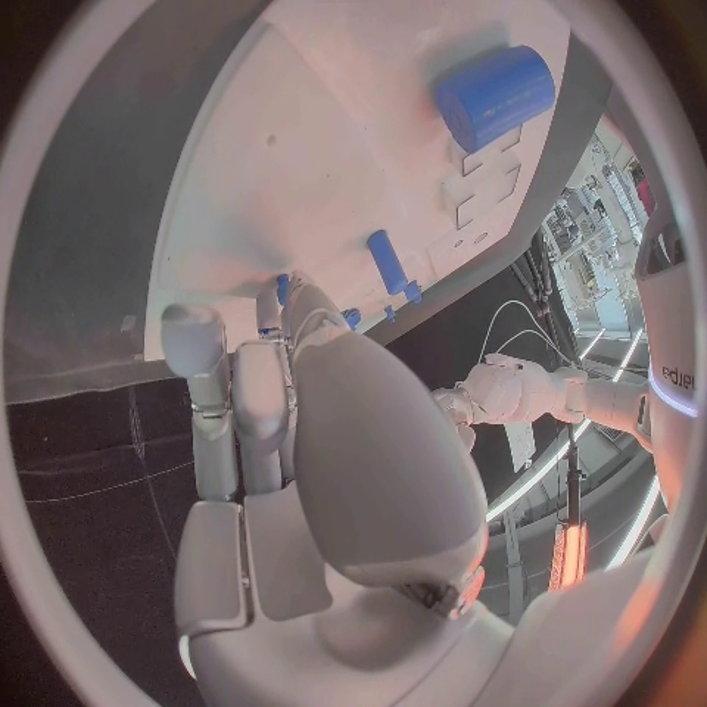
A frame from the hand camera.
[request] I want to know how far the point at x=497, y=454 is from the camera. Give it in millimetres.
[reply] 908 millimeters
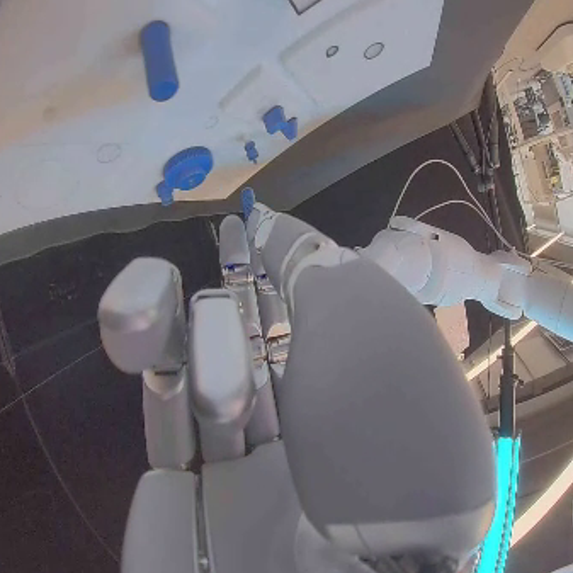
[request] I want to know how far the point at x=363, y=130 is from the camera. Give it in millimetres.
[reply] 399 millimeters
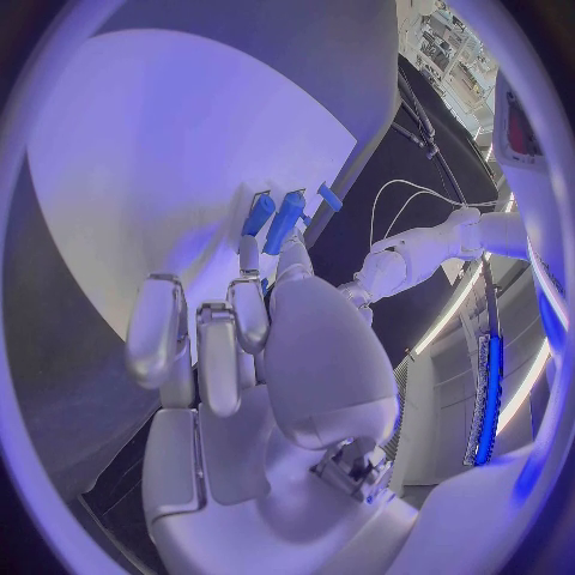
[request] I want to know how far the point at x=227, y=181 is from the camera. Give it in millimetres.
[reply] 91 millimeters
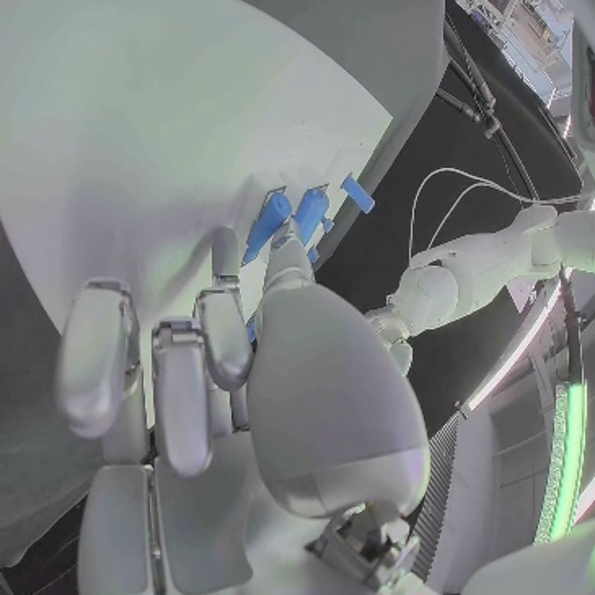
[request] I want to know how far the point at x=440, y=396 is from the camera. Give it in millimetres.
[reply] 1014 millimeters
